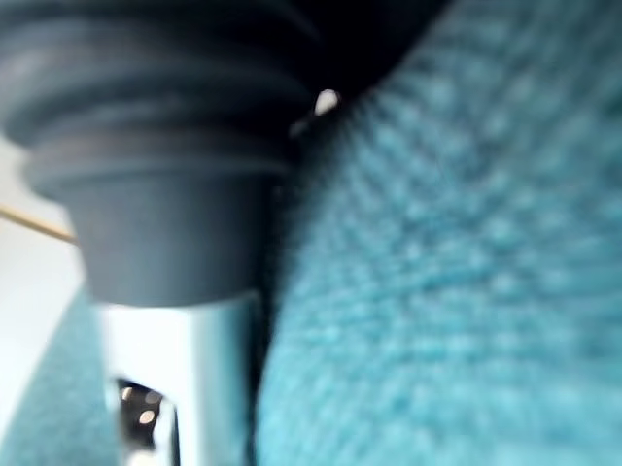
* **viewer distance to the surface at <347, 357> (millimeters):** 71
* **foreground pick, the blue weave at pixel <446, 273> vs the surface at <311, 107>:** blue weave at pixel <446, 273>
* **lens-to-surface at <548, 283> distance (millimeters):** 30
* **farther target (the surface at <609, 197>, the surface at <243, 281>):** surface at <243, 281>
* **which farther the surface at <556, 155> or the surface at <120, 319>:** surface at <120, 319>
